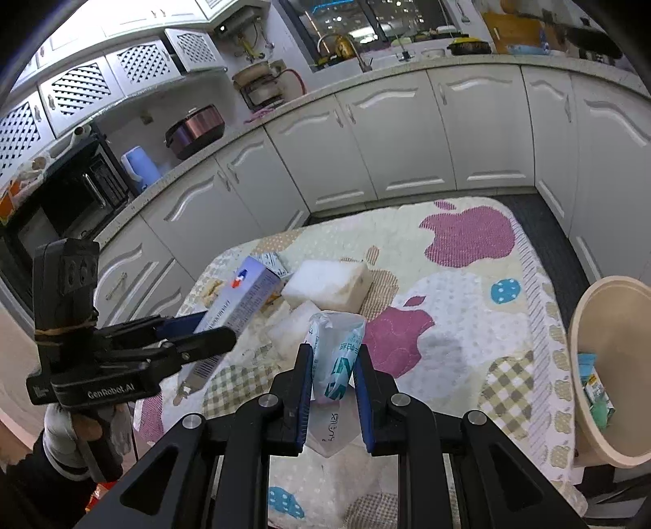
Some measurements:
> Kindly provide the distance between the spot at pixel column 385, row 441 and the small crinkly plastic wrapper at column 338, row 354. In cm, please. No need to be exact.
5 cm
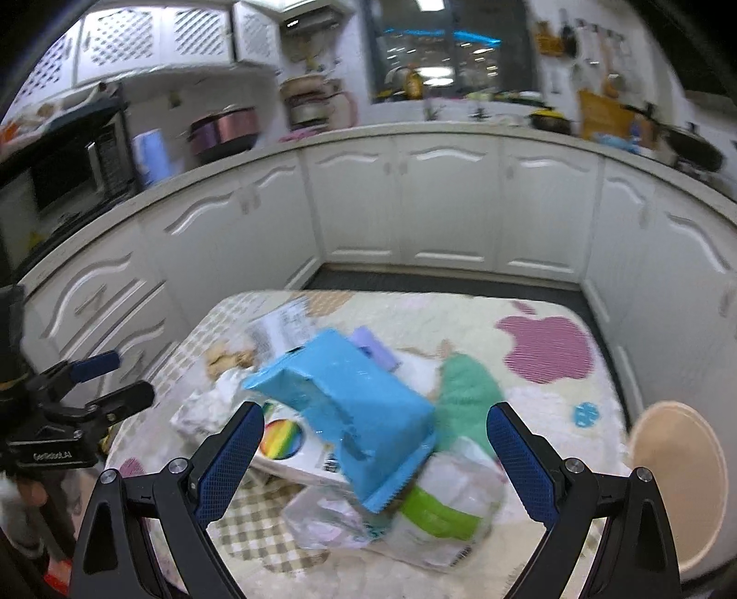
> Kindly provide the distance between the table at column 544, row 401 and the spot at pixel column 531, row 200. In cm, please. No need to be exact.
111 cm
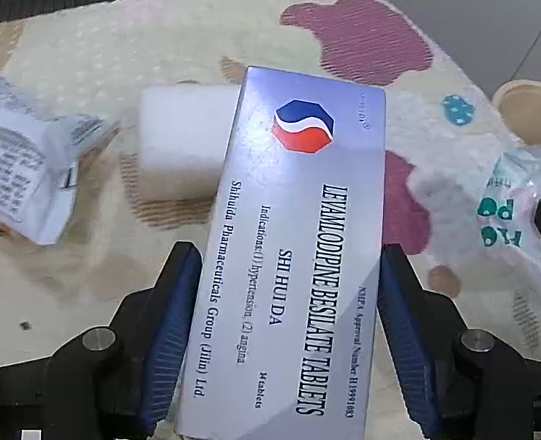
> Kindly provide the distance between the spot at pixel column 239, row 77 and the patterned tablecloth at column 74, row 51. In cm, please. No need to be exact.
12 cm
